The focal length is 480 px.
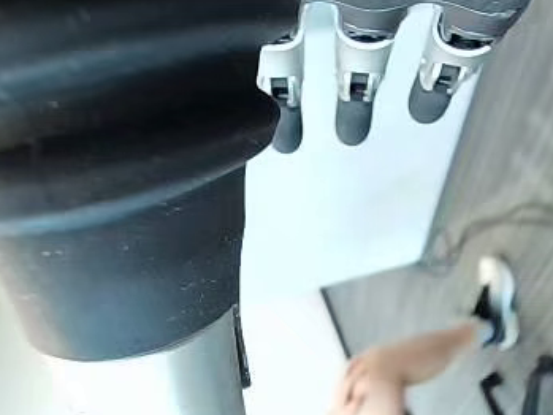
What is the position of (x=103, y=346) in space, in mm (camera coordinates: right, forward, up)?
(-32, 89, -26)

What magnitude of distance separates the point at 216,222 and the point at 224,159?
2.3 cm

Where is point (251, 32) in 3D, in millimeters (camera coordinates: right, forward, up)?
(-3, 65, 22)

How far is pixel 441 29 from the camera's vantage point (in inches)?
4.58

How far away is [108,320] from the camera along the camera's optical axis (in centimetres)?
8.3

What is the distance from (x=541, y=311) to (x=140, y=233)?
4.108ft

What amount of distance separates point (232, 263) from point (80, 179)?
0.181 feet

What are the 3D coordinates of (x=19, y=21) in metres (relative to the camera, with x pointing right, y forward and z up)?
(-0.024, 0.049, 0.018)

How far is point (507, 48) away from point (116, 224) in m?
1.121

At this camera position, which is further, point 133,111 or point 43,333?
point 43,333

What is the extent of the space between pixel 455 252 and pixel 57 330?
144.9cm

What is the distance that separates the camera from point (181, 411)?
0.132 metres

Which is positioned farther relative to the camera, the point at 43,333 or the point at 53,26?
the point at 43,333

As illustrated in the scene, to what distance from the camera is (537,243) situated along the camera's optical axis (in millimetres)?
1066

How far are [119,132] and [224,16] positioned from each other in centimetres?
1.9

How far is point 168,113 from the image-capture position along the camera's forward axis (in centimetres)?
6.3

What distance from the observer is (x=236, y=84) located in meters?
0.069

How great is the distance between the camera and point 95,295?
0.076 m

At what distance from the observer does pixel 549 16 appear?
35.32 inches

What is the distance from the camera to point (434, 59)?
133 mm
